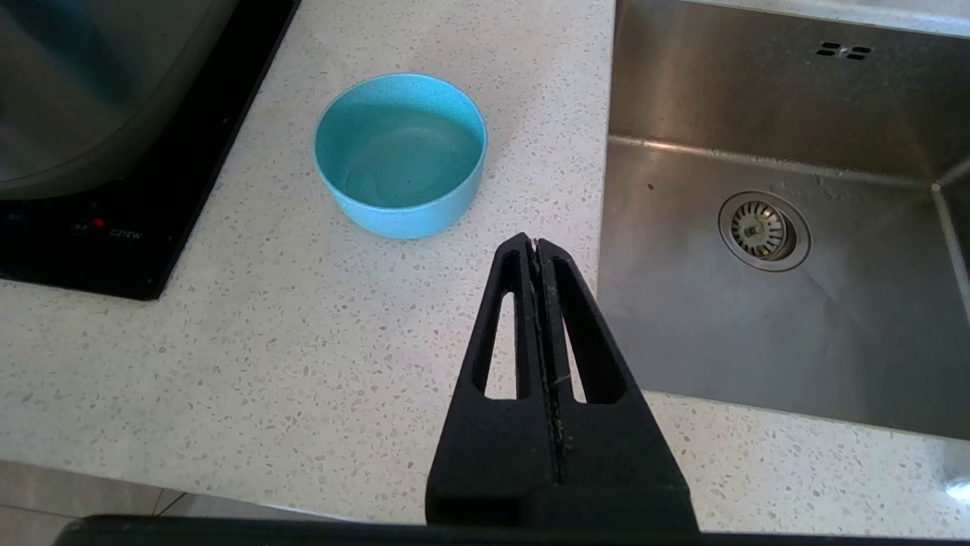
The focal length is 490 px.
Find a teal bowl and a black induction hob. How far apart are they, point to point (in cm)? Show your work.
Teal bowl: pixel (402, 135), depth: about 35.0 cm
Black induction hob: pixel (95, 241), depth: about 32.4 cm
Difference in the image plane: about 21.5 cm
Depth difference = 35.0 - 32.4 = 2.6 cm
Straight-line distance = sqrt(difference in the image plane^2 + depth difference^2) = sqrt(21.5^2 + 2.6^2) = 21.7 cm
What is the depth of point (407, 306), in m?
0.309
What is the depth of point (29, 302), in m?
0.311
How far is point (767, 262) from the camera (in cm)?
46.5
